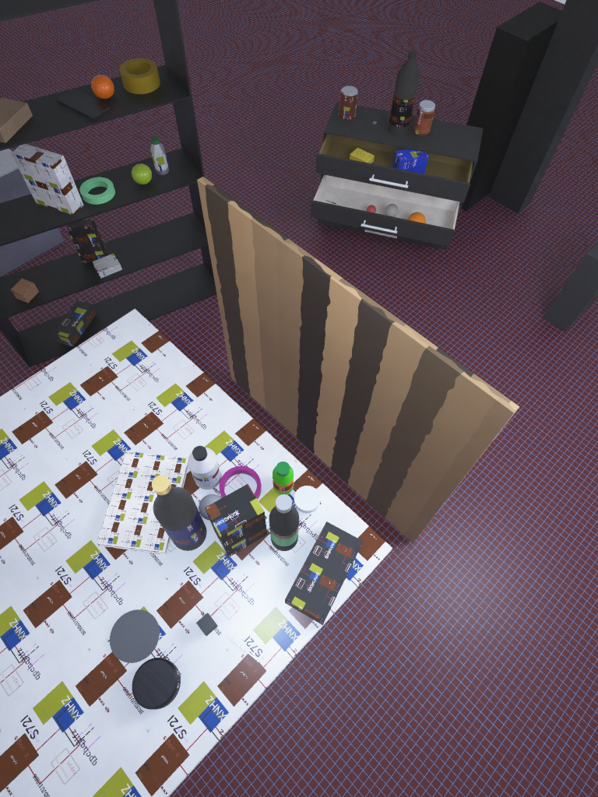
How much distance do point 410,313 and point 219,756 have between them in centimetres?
181.5

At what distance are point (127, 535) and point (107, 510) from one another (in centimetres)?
7.6

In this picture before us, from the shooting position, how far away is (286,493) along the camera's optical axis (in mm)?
1185

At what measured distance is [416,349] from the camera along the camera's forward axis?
3.652ft

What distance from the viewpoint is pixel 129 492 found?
117.1 cm

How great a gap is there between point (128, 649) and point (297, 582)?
353 mm

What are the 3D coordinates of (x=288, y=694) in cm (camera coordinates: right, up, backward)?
(-3.2, -90.4, -158.8)

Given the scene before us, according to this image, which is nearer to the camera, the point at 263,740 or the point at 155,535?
the point at 155,535

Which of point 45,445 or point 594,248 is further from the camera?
point 594,248

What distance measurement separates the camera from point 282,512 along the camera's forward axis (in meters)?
0.949

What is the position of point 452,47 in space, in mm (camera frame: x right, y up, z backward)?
(1051, 2397, -3553)

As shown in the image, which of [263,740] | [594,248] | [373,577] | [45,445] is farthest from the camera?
[594,248]

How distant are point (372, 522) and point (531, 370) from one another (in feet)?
3.218

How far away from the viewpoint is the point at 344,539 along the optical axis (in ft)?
3.616

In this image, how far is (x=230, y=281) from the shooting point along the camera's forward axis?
5.191 feet

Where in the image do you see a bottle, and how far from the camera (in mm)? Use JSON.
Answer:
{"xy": [283, 478], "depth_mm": 1123}

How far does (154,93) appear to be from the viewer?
1.628 metres

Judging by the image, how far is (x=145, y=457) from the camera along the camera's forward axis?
1215 mm
